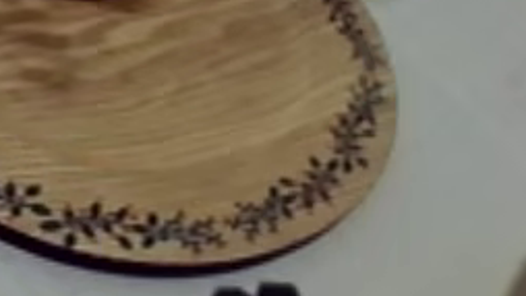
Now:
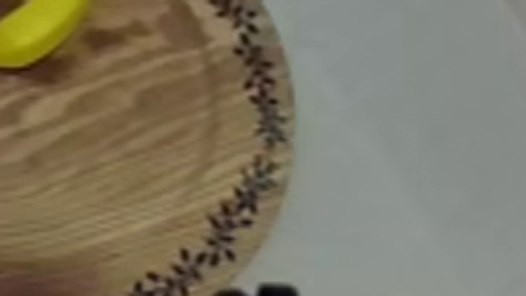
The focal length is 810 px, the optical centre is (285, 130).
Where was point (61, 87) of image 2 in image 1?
[142, 15]
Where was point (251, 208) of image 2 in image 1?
[369, 120]
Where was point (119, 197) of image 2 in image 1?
[227, 113]
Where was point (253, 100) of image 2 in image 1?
[340, 31]
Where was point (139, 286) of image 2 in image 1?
[274, 191]
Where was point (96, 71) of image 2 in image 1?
[176, 4]
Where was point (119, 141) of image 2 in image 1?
[215, 63]
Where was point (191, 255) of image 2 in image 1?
[322, 163]
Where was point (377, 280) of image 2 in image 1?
[506, 201]
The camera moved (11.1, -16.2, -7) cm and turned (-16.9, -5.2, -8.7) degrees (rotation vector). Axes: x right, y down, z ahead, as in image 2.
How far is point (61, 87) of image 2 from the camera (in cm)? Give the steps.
Match in image 1: (142, 15)
Lens distortion: too large to triangulate
Depth by eye ≈ 45.5 cm
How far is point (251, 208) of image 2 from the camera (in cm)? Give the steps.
Match in image 1: (369, 120)
Lens distortion: small
With the camera's turn undone = (369, 120) rotated by (16.9, 5.2, 8.7) degrees = (470, -108)
Parallax in y = -108 - 208 = -316 px
Pixels from centre = -108 - 130 = -238 px
Depth = (focal length * move down - pixels from centre * move ahead) / parallax = (810 * (-16.2) - (-238) * (-7)) / (-316) = (-13122 - 1666) / (-316) = -14788 / (-316) = 46.8 cm
